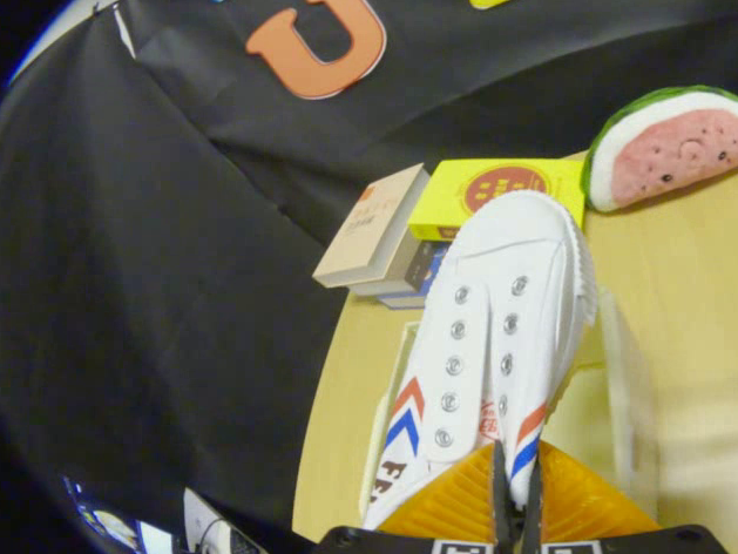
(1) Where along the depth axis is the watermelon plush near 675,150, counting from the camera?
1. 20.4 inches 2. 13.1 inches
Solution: 2.
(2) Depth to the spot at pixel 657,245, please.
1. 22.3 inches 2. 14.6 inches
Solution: 2.
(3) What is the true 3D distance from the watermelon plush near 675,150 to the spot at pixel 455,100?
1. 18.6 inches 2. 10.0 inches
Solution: 1.
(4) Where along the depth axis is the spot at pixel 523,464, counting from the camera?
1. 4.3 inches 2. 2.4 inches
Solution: 1.
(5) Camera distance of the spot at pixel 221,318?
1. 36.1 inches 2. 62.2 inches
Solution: 1.
